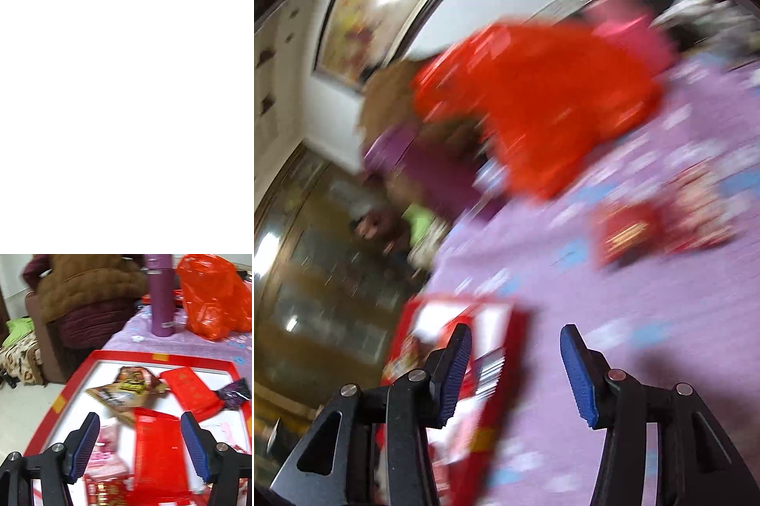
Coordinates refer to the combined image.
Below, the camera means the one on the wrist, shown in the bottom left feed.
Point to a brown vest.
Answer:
(87, 273)

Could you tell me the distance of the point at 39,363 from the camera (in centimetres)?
135.1

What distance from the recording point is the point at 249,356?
0.29m

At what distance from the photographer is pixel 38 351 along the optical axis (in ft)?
4.25

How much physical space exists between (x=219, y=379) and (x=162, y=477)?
0.654 feet

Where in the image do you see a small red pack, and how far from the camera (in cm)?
(108,498), 11.3 cm

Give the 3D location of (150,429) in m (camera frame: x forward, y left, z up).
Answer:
(0.169, -0.025, -0.053)

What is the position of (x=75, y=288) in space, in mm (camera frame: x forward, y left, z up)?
(632, 238, 409)

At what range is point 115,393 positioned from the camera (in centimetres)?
19.9

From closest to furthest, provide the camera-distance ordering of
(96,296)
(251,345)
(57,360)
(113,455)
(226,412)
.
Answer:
(113,455)
(226,412)
(251,345)
(96,296)
(57,360)

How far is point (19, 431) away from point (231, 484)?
1.49m

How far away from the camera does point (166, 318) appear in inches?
14.41

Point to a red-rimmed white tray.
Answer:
(235, 368)

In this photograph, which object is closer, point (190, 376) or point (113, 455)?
point (113, 455)

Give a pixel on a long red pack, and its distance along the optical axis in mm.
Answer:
(161,464), 138 mm

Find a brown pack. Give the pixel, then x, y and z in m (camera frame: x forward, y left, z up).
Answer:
[126,389], at (0.202, -0.001, -0.012)

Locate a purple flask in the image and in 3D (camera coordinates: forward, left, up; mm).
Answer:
(161, 294), at (329, -78, 195)

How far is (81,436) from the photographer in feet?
0.29

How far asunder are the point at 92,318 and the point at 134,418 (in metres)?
0.61

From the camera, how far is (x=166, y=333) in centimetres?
38.5

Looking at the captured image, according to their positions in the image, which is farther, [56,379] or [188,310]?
[56,379]

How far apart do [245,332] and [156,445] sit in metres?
0.42

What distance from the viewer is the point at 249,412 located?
16.4cm
